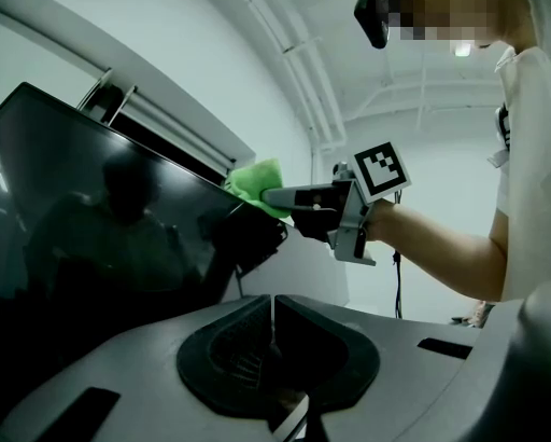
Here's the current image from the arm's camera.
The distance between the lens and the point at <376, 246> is 169.8 cm.
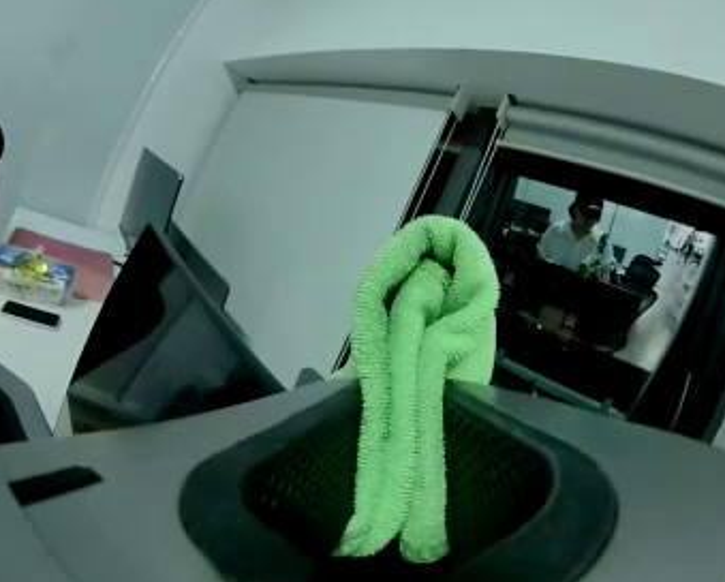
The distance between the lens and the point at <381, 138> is 88.8 cm.
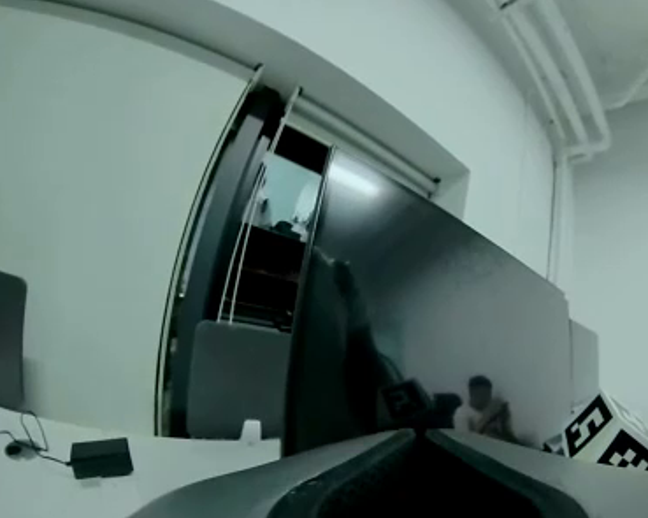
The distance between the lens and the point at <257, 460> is 43.9 cm.
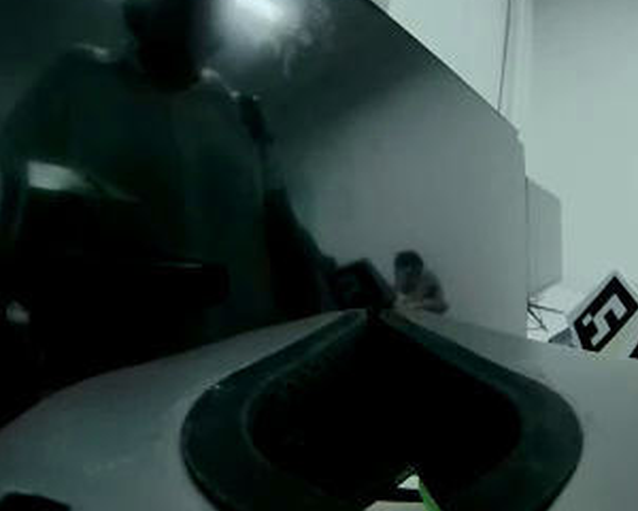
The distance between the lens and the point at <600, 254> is 139.3 cm.
